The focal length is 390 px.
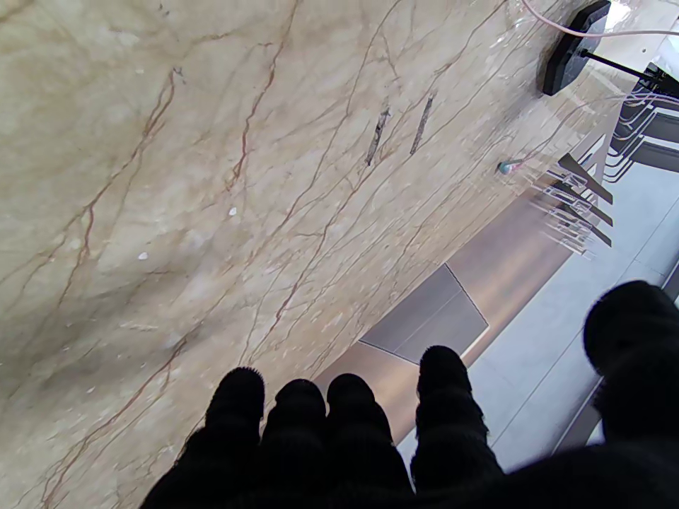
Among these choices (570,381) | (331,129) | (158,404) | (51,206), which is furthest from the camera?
(570,381)

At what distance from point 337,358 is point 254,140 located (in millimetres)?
420

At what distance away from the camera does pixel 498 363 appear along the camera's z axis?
576mm

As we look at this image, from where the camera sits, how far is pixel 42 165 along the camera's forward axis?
13.6 cm

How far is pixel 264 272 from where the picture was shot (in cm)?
27.2

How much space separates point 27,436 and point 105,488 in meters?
0.130

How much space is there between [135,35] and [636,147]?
46.68 inches

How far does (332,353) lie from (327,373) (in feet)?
0.179

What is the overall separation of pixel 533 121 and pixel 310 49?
0.404m

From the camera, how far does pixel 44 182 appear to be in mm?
140

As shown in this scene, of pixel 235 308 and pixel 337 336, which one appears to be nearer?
pixel 235 308

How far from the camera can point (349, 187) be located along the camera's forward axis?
0.281m

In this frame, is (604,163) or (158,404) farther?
(604,163)

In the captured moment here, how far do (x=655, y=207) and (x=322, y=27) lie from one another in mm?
951

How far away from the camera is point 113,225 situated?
0.554ft

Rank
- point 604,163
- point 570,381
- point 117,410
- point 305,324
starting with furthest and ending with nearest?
point 604,163 > point 570,381 > point 305,324 > point 117,410

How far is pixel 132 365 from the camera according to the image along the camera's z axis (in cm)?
23.5

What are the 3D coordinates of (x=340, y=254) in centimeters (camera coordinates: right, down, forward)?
(0.1, 0.0, 33.7)

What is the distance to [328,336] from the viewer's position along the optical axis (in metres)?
0.446

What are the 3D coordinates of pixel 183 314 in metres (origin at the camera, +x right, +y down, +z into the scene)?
(-0.096, 0.037, 0.240)

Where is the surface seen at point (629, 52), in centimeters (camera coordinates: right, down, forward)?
(47.5, -33.1, 61.4)

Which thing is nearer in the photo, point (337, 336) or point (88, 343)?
point (88, 343)

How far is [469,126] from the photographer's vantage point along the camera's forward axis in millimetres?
362
